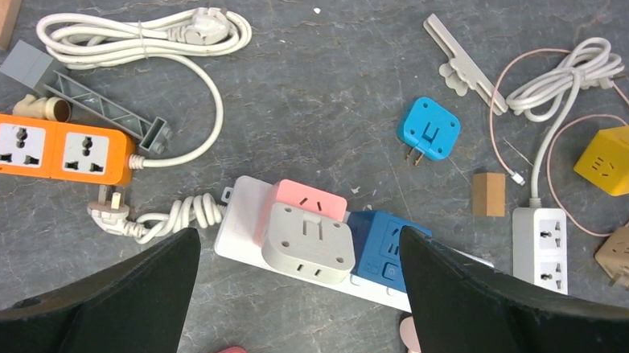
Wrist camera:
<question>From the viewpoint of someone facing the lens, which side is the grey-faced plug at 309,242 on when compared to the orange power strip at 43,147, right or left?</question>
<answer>left</answer>
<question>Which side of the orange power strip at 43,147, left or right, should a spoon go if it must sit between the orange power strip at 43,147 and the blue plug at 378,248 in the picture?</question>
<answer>right</answer>
